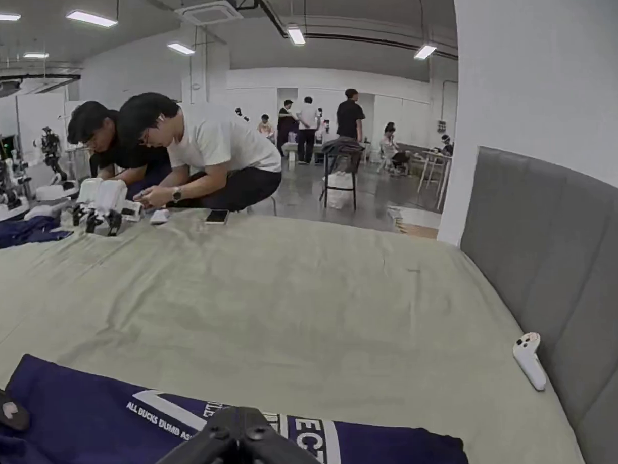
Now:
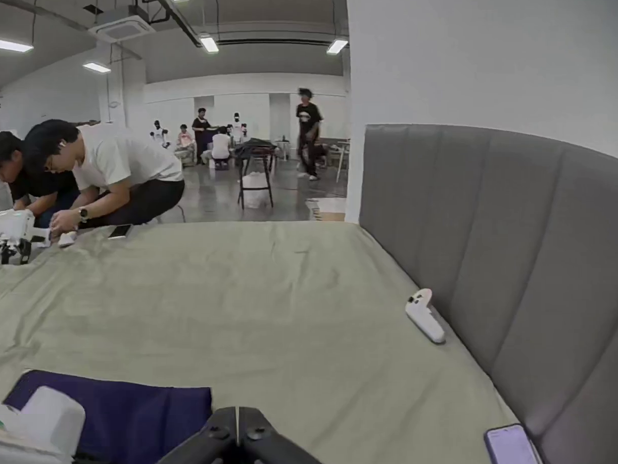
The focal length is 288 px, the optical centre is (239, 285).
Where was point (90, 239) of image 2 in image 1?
[185, 220]
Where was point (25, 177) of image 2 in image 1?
[116, 148]
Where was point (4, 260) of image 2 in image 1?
[89, 229]
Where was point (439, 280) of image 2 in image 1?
[546, 325]
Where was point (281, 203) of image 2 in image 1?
[362, 207]
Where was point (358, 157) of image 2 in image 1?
[463, 177]
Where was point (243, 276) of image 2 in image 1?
[359, 288]
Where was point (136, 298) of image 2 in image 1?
[249, 295]
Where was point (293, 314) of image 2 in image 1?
[414, 339]
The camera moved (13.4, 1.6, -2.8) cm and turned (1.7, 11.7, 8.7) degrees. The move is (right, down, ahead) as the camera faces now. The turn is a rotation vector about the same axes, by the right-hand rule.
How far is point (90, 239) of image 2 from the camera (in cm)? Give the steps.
Match in image 1: (185, 220)
Lens distortion: too large to triangulate
Depth ~ 101.3 cm
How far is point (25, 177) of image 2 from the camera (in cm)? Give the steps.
Match in image 1: (116, 148)
Lens distortion: too large to triangulate
Depth ~ 122.0 cm
